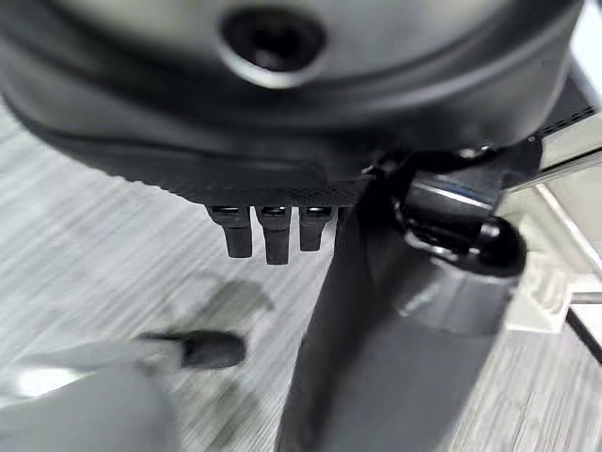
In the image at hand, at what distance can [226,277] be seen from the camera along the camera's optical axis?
1.978ft

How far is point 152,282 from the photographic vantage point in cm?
55.8

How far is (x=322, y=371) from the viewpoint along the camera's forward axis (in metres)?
0.097

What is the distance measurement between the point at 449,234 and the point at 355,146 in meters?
0.033

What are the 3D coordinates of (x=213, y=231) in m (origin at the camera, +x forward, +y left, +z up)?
(0.603, 0.215, 0.013)

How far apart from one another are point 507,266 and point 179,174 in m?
0.081

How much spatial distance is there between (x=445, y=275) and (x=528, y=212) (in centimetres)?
83.7

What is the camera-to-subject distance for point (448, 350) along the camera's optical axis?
0.072m

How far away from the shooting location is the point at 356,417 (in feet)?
0.292

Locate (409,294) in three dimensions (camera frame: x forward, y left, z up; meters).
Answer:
(0.070, -0.023, -0.014)

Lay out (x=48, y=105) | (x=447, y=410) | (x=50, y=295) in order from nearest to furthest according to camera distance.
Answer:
1. (x=48, y=105)
2. (x=447, y=410)
3. (x=50, y=295)

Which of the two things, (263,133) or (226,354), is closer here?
(263,133)

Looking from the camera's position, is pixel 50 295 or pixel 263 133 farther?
pixel 50 295

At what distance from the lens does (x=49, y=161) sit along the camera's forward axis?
52.3 cm

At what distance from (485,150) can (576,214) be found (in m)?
0.933

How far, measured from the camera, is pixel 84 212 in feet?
1.748

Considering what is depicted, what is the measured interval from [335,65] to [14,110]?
0.208 ft

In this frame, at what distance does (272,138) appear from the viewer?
0.199 feet

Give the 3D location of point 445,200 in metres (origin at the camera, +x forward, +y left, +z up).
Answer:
(0.068, -0.031, 0.009)

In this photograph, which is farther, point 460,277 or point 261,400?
point 261,400

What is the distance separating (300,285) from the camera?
65.9 cm

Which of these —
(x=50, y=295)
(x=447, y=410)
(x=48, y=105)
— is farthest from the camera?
(x=50, y=295)

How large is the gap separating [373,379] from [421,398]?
0.044 feet
